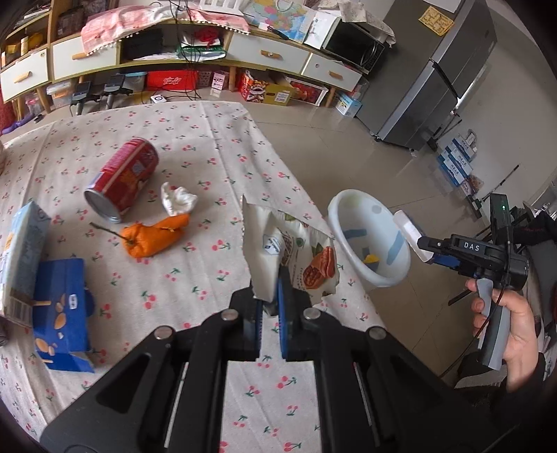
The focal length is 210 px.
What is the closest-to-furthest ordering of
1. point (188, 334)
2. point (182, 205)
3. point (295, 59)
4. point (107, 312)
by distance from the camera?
point (188, 334) < point (107, 312) < point (182, 205) < point (295, 59)

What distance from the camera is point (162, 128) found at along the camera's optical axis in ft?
0.916

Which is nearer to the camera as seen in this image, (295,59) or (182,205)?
(182,205)

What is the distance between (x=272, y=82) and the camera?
110.1 cm

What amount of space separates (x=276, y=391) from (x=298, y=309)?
0.452 ft

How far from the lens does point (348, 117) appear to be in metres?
1.502

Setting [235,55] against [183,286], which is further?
[235,55]

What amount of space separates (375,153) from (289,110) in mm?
648

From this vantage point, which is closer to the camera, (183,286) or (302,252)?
(302,252)

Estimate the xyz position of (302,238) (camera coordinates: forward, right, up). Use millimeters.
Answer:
(146, 22, -13)

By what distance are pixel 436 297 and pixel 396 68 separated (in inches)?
58.94

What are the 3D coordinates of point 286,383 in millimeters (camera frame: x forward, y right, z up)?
(154, 16, -151)

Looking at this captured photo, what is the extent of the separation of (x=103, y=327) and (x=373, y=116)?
1.811m

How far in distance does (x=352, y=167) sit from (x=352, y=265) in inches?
35.40

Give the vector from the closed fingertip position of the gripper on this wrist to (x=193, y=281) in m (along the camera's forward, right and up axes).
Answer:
(0.055, -0.071, -0.023)

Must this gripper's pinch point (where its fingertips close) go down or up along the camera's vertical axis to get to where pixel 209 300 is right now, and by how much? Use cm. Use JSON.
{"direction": "down", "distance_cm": 3.9}

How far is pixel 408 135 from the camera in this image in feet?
4.738

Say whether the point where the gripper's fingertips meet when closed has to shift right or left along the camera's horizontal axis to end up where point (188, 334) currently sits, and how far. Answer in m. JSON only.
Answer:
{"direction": "left", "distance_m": 0.030}

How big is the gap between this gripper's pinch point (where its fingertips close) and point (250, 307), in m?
0.048

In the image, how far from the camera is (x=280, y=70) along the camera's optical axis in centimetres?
102.7

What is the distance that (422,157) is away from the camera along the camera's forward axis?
185.2 centimetres

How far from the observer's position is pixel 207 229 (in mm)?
220

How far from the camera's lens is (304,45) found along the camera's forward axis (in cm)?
97.8

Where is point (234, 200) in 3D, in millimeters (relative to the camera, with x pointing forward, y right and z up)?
(252, -42, 22)

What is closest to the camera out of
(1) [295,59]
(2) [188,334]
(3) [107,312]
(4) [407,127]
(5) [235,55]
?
(2) [188,334]

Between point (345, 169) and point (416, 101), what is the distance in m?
0.885

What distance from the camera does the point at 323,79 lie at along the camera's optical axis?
1.155 meters
